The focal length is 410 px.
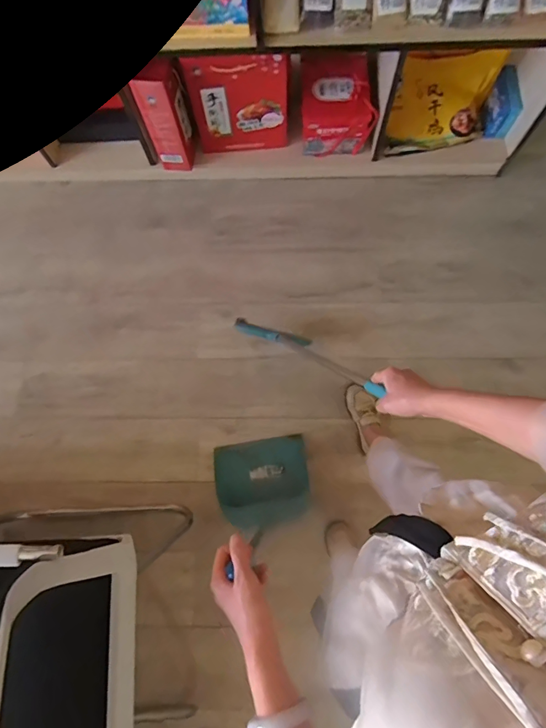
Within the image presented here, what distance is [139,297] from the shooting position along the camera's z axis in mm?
1455

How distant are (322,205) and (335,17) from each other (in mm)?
620

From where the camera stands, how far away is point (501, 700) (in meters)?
0.198

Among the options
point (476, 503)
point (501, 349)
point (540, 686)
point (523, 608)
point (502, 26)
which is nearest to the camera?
point (540, 686)

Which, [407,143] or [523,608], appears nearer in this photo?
[523,608]

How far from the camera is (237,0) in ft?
3.515

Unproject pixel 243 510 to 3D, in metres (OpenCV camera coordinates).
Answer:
(-0.088, 0.436, 1.226)

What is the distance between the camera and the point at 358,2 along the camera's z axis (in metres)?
1.106

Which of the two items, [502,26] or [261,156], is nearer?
[502,26]

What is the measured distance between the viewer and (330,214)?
1.689m

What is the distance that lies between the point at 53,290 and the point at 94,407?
54.4cm

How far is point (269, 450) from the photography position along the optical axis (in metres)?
1.308

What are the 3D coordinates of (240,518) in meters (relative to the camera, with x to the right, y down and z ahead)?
(-0.096, 0.455, 1.213)

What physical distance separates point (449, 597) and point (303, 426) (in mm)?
1065

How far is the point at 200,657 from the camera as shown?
3.918 feet

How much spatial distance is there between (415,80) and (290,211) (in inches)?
24.00

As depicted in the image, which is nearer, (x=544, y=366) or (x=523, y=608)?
(x=523, y=608)

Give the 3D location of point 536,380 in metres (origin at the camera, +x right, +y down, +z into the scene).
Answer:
(1.008, 0.062, 1.576)

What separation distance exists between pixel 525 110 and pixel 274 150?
35.77 inches

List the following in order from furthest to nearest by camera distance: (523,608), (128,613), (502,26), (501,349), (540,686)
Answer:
(501,349) → (502,26) → (128,613) → (523,608) → (540,686)

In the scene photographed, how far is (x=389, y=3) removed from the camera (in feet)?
3.600

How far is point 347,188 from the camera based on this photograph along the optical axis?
165.3 cm

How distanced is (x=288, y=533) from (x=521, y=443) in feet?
2.973
